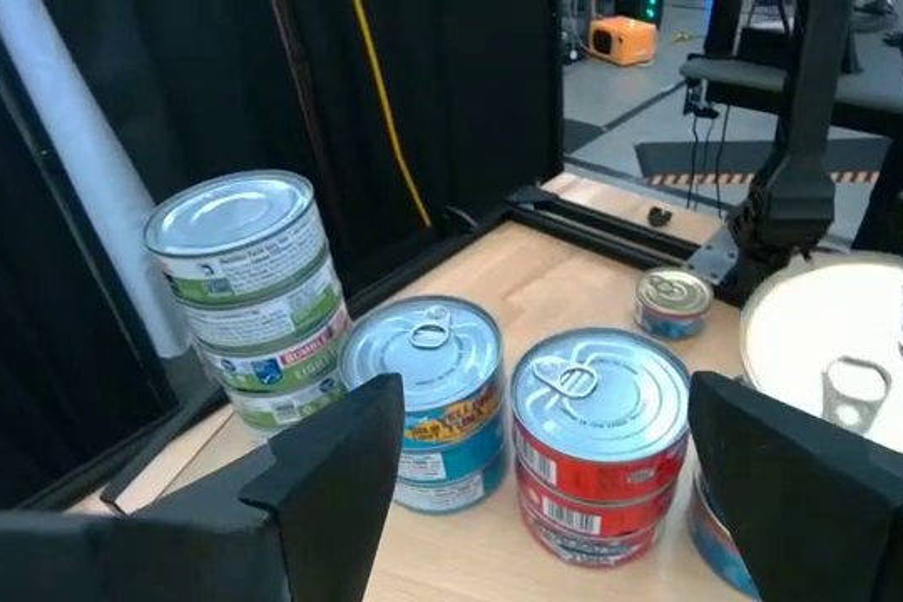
How far does the blue tin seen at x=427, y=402 lie from the point of view of this shot? Roughly is fine.
=> 26 centimetres
Is the blue tin further left than the gripper is? Yes or no?
=> Yes
wrist camera vertical offset from the gripper's centerline to the blue tin
Roughly is fine.
=> Down 8 centimetres
